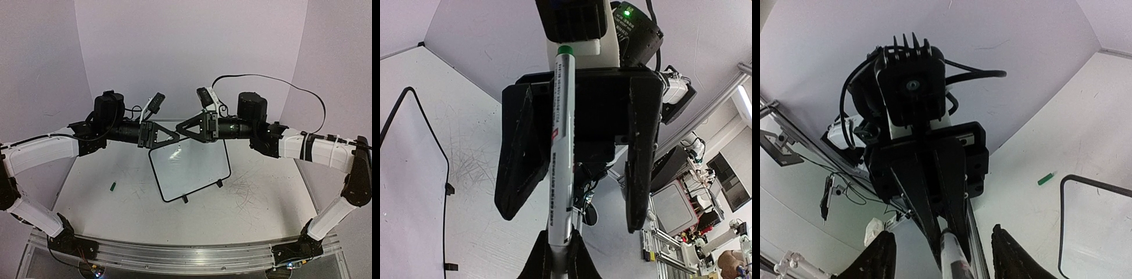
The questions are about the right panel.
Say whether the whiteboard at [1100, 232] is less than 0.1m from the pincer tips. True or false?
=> false
